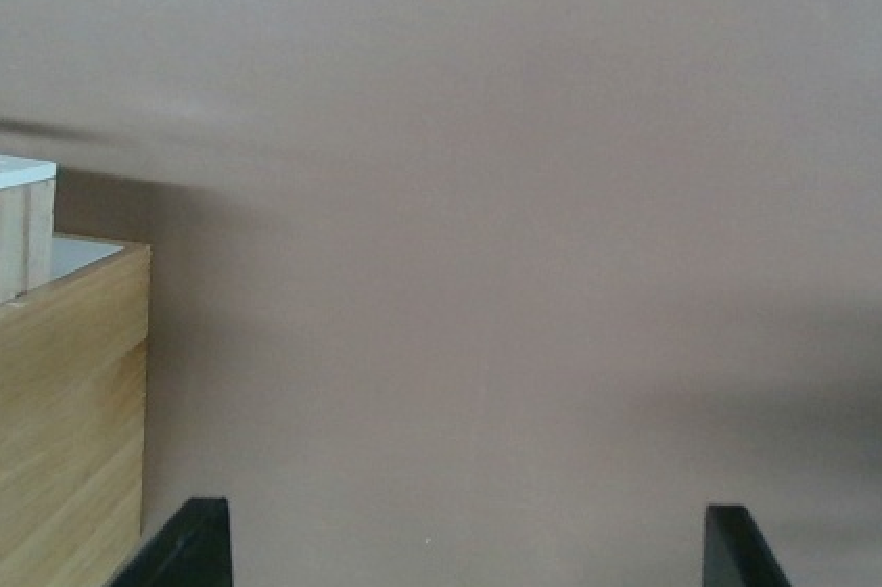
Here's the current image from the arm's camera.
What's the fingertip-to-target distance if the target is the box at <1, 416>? 15.8 inches
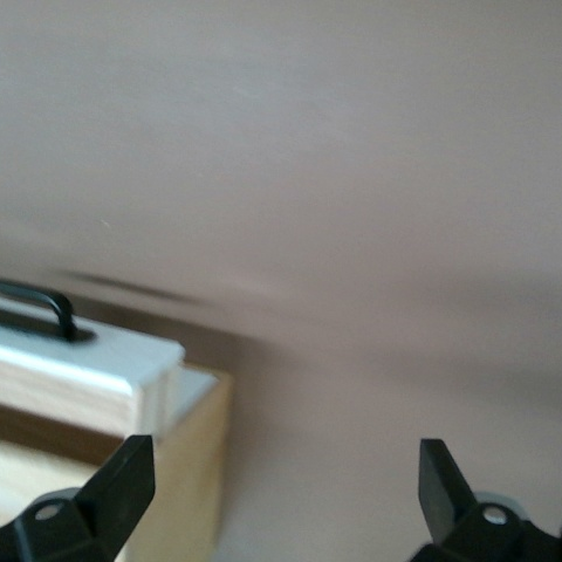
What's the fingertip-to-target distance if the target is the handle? 12.0 inches
